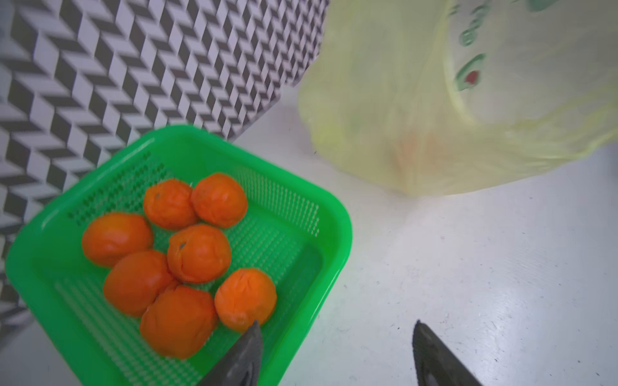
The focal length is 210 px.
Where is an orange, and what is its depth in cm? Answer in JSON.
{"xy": [245, 298], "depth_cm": 25.2}
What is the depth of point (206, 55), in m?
0.398
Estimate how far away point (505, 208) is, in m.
0.348
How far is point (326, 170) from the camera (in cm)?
41.3
